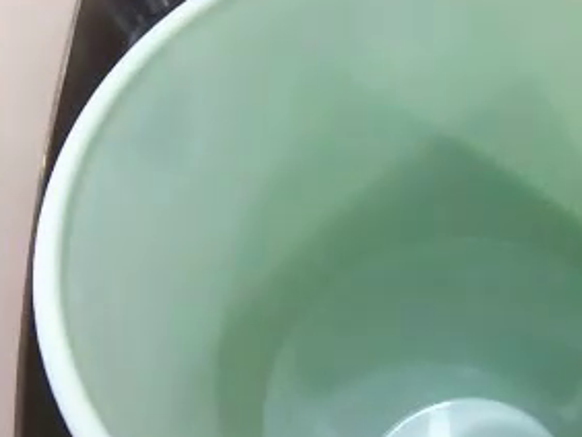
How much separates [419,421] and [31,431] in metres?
0.119

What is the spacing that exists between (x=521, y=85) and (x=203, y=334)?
0.067 metres

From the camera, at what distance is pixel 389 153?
5.20 inches

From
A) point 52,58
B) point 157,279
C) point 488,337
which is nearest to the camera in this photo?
point 157,279

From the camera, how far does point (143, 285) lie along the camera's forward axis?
107 millimetres

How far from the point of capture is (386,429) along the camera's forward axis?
0.563 ft

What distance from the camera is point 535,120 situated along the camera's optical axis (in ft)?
0.399

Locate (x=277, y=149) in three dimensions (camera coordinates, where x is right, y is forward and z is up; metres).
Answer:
(-0.002, 0.125, 0.011)

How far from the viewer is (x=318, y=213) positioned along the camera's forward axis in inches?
5.38

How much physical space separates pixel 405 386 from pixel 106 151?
9.8 centimetres

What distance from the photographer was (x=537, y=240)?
138mm

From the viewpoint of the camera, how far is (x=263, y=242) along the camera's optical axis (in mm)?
132

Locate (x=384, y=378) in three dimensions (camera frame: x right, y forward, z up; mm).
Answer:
(20, 165, -36)

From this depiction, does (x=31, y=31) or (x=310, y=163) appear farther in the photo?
(x=31, y=31)

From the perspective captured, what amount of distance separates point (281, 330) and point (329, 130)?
41mm

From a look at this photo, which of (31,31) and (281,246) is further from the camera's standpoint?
(31,31)

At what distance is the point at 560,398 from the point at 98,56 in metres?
0.249

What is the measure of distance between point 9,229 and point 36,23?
132mm

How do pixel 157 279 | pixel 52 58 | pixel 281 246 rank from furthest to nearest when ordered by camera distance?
pixel 52 58 > pixel 281 246 > pixel 157 279

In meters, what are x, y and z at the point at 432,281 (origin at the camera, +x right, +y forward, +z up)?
(0.029, 0.153, -0.013)

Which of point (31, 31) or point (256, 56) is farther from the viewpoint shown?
point (31, 31)

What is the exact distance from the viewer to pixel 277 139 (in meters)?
0.125

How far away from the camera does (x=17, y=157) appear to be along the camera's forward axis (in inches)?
12.59
